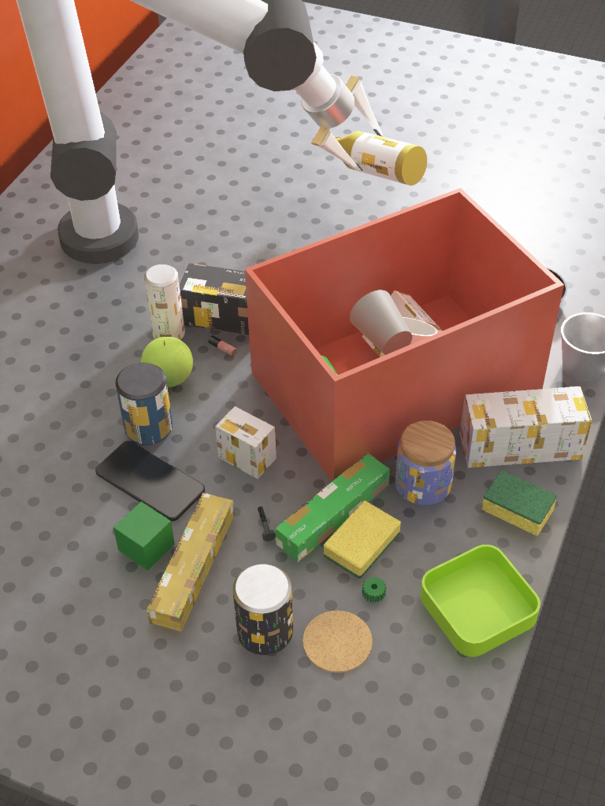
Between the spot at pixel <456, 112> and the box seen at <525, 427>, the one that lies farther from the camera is the spot at pixel <456, 112>.
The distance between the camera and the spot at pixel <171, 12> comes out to 6 feet.
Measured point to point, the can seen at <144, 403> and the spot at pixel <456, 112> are 3 feet apart.
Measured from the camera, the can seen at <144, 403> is 6 feet away.
